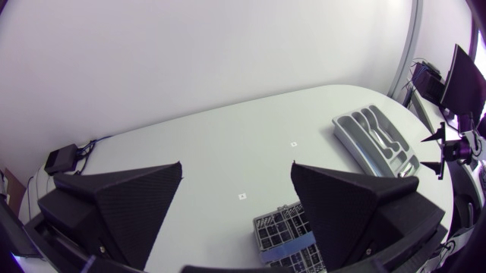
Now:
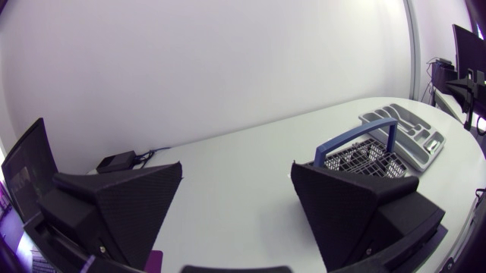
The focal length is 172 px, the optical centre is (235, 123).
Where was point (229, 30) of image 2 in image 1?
out of view
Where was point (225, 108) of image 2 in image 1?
[168, 92]
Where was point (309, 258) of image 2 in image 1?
out of view
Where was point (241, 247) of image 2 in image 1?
out of view
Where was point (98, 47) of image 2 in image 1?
out of view
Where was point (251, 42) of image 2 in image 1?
[207, 7]
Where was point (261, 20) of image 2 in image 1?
out of view
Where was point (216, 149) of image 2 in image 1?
[159, 144]
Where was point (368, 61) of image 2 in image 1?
[352, 46]
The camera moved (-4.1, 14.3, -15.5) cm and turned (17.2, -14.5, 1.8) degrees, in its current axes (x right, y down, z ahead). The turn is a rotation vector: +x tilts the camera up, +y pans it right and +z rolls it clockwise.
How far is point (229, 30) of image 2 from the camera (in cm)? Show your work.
In image 1: out of view, so can't triangulate
Estimated depth ≈ 64.0 cm
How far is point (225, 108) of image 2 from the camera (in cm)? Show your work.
In image 1: (168, 92)
Lens distortion: too large to triangulate
Estimated depth ≈ 78.1 cm
